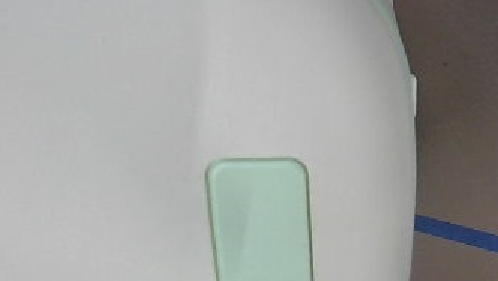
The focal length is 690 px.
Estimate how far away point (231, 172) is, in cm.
17.3
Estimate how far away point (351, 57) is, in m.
0.169
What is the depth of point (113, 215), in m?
0.182
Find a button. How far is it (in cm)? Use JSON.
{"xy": [258, 196], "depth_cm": 17.5}
